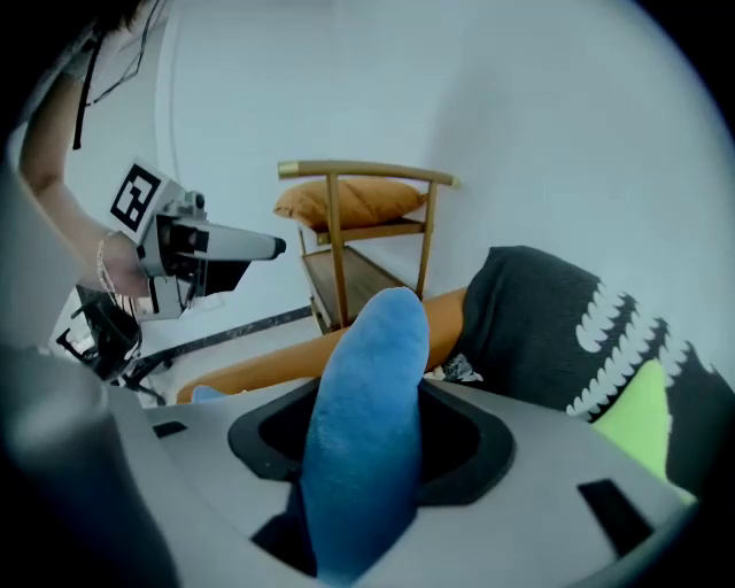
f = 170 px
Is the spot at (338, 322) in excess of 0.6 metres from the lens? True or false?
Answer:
False
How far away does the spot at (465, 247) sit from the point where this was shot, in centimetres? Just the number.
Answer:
41
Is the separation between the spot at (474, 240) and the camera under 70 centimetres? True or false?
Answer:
True
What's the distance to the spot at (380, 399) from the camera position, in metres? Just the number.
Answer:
0.07
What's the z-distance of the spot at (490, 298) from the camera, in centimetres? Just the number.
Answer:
29
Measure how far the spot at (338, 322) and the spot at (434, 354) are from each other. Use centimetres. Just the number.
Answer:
24
